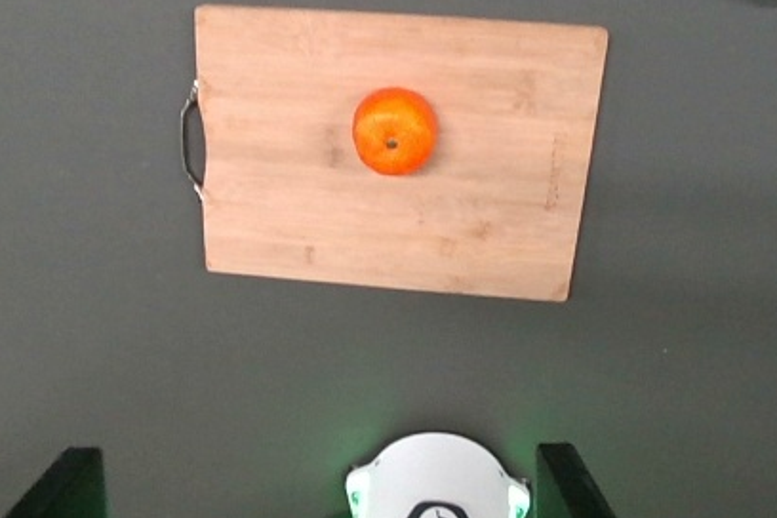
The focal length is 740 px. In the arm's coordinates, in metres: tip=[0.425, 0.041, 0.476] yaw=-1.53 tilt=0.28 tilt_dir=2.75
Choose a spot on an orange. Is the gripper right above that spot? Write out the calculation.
Orange: pixel (395, 128)
Spot straight below the gripper: (423, 101)
Gap right in the image ≈ -0.020 m
Gap up in the image ≈ -0.015 m
Image right, in the arm's axes = (cos(yaw), sin(yaw)) = (cos(-1.53), sin(-1.53)) = (0.041, -0.999)
Image up, in the arm's axes = (-sin(yaw), cos(yaw)) = (0.999, 0.041)
Move = gap right × image right + gap up × image up = -0.020 × (0.041, -0.999) + (-0.015) × (0.999, 0.041) = (-0.016, 0.019) m
New position = tip + move = (0.425, 0.041) + (-0.016, 0.019) = (0.409, 0.060) m
Length of the move = √((-0.016)² + 0.019²) = 0.025 m
Lined up (within 0.02 m)? 0.025 ≥ 0.02, so no
